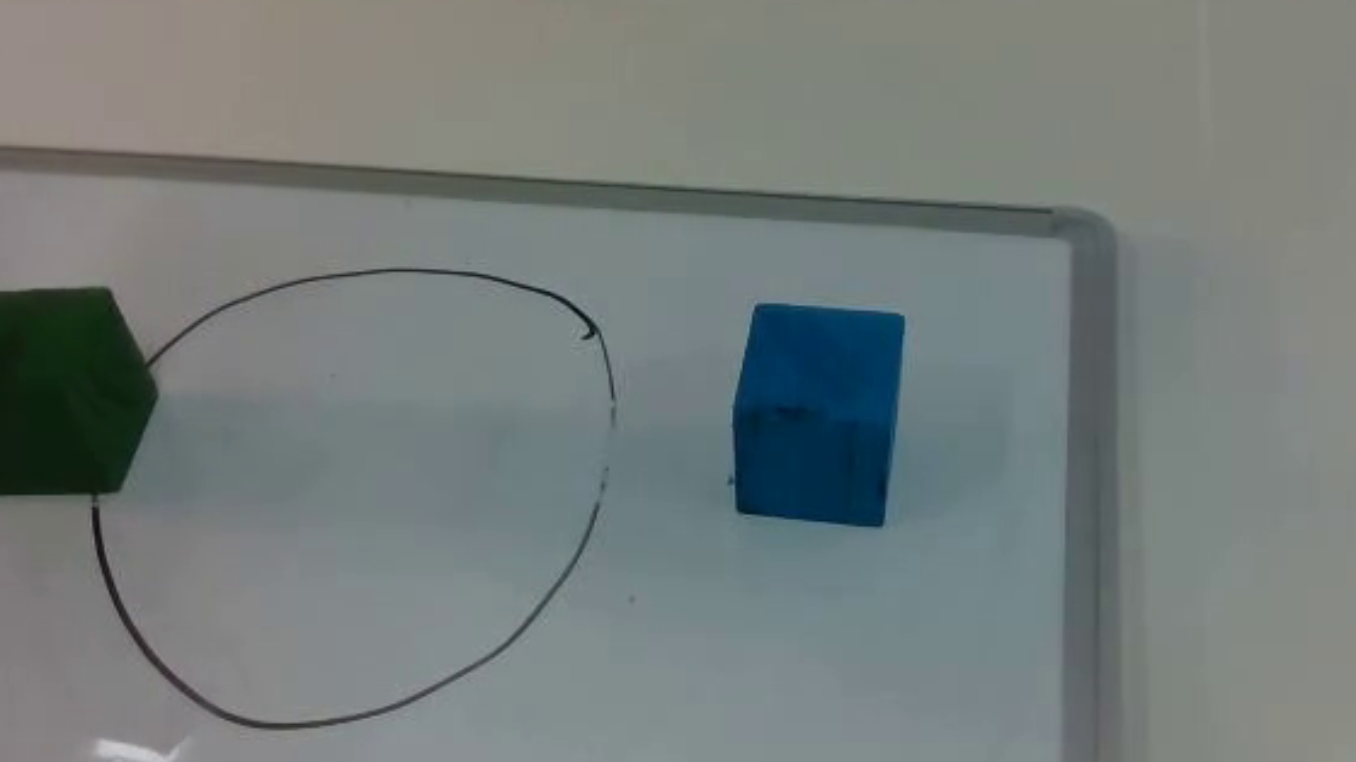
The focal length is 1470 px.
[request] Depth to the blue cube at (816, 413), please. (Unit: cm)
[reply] 44.1 centimeters
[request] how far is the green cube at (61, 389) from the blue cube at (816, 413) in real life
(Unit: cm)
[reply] 23.4 centimeters
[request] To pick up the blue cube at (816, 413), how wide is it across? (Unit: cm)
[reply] 4.9 centimeters
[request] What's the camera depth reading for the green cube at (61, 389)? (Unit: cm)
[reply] 46.3 centimeters
